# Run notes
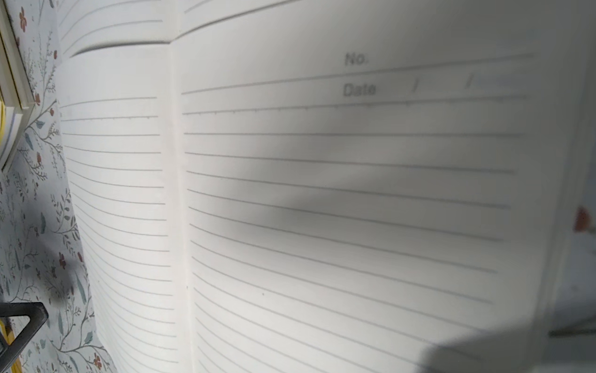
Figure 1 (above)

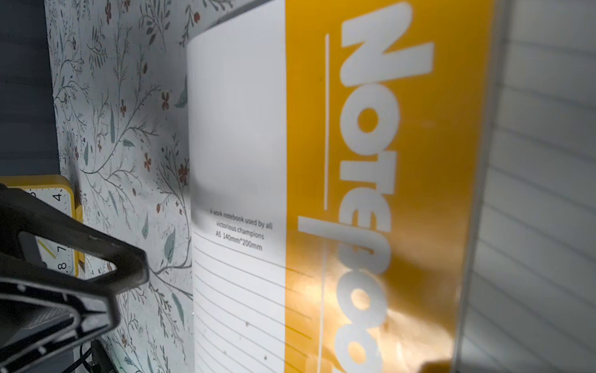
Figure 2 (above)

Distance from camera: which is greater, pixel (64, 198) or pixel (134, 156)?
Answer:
pixel (64, 198)
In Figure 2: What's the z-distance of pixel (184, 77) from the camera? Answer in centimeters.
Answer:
about 19.2 cm
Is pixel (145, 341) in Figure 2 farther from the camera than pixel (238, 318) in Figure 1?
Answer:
yes
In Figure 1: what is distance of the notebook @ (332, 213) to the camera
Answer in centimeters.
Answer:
about 11.5 cm
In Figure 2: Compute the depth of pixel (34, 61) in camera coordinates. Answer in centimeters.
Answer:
about 47.1 cm
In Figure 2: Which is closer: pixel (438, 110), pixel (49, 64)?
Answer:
pixel (438, 110)
